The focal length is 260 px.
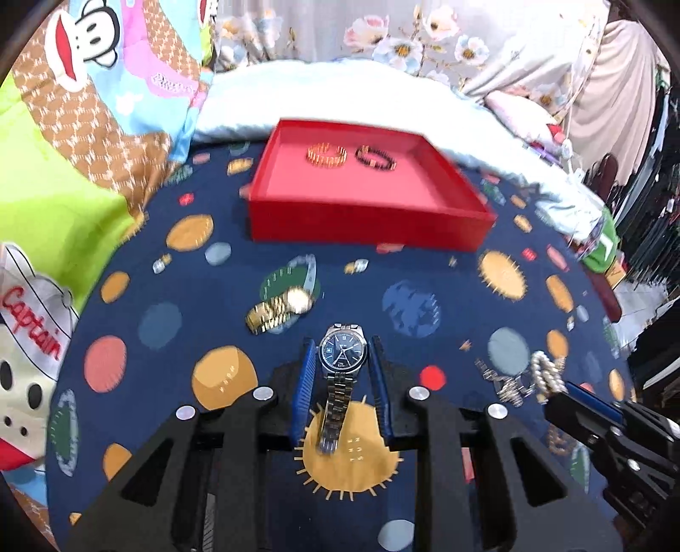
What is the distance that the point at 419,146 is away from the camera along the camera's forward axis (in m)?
0.391

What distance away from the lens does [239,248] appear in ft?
0.741

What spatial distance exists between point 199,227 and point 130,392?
0.172 m

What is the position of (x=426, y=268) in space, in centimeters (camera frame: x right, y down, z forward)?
(8.2, -0.7, 24.1)

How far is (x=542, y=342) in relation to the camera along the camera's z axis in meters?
0.202

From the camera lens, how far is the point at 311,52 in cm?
80.7

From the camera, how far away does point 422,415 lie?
6.8 cm

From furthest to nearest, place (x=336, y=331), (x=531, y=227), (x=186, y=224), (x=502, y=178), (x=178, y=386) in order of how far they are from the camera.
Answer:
1. (x=502, y=178)
2. (x=531, y=227)
3. (x=186, y=224)
4. (x=178, y=386)
5. (x=336, y=331)

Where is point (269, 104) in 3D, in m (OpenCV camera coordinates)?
(-0.138, -0.333, 0.415)

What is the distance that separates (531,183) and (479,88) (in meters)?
0.810

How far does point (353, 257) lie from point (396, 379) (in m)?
0.159

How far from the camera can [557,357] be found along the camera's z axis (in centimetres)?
19.1

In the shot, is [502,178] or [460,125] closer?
[502,178]

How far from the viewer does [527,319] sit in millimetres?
218

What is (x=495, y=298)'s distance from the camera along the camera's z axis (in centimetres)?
23.0

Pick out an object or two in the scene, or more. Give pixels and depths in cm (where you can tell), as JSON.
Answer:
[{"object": "dark dial", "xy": [342, 353], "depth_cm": 11.2}, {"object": "gold watch", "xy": [279, 310], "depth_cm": 18.4}, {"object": "red tray", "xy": [374, 229], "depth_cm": 23.4}, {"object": "gold bangle", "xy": [326, 154]}, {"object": "dark bead bracelet", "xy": [376, 157]}]

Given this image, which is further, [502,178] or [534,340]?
[502,178]

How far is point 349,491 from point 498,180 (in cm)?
56.2
